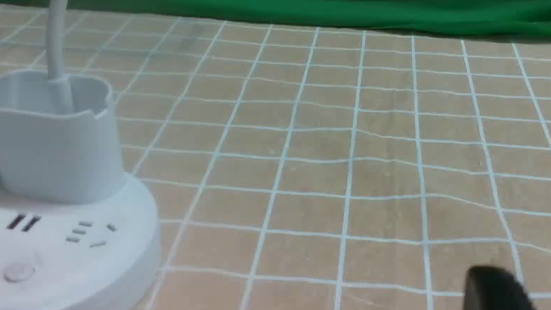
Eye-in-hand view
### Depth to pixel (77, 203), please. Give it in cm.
33.6

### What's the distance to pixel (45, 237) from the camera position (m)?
0.315

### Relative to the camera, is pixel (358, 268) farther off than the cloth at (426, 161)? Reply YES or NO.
NO

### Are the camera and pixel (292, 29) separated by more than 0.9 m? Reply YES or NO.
NO

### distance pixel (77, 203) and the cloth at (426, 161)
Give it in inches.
8.8

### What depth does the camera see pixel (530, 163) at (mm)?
426

